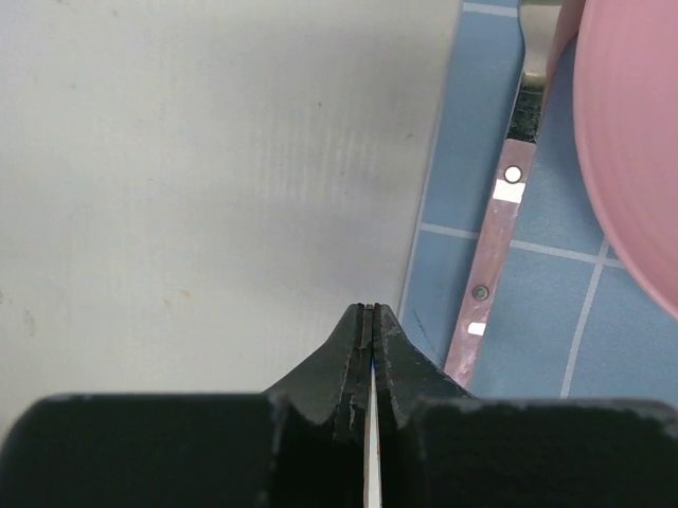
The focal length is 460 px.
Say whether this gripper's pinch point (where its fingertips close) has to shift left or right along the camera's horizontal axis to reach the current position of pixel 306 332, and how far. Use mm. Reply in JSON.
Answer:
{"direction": "left", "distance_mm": 25}

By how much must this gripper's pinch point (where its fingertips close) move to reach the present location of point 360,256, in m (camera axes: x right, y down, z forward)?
(-0.002, -0.018, 0.042)

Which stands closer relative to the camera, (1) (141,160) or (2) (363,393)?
(2) (363,393)

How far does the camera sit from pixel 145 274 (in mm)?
215

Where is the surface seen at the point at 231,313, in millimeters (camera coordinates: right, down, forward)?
(-48, 27, 210)

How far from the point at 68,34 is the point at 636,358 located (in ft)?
0.87

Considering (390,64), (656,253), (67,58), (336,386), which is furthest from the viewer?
(67,58)

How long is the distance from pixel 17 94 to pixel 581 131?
0.23 metres

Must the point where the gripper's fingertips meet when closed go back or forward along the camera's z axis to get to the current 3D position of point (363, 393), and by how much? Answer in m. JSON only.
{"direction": "back", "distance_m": 0.064}

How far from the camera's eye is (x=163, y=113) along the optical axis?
197 millimetres

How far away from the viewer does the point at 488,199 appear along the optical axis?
167 millimetres

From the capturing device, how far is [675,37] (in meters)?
0.14

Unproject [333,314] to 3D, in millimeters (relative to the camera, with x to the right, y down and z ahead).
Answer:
(-2, 26, 199)

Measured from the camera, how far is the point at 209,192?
0.20m

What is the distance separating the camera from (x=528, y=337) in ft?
0.59

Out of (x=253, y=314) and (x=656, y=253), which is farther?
(x=253, y=314)

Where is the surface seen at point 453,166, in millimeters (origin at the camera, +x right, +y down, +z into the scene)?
(44, -33, 174)

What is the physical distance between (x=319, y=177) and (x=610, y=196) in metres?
0.11

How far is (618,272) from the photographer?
0.17 meters

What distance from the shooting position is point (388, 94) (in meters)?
0.17

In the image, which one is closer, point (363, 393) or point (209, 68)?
point (363, 393)

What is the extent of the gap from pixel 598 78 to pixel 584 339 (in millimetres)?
98

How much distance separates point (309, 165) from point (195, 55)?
2.48 inches

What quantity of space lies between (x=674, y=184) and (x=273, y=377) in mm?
178

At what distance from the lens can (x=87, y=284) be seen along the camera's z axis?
0.22 m

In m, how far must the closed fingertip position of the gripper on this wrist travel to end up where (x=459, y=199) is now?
0.06

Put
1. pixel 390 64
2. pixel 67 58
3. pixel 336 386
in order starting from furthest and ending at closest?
pixel 67 58 → pixel 390 64 → pixel 336 386
